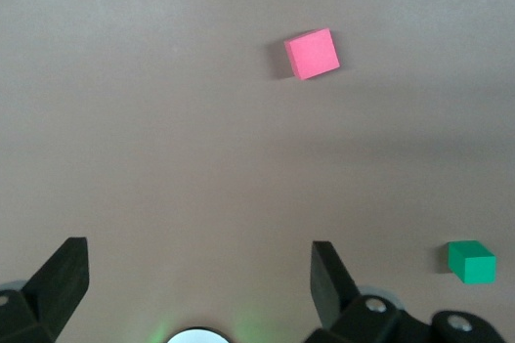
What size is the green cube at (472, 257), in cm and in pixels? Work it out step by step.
Real size ≈ 7.1 cm
Edges: (472, 240), (472, 283)
Size in the image = 283 − 240 = 43 px
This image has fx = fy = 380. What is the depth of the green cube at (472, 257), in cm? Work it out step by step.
Distance = focal length × real size / size in the image = 380 × 7.1 / 43 = 62.7 cm
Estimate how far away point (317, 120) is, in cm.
62.9
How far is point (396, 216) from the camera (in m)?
0.660
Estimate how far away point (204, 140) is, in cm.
64.3
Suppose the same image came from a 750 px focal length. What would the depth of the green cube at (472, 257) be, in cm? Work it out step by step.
Distance = focal length × real size / size in the image = 750 × 7.1 / 43 = 123.8 cm
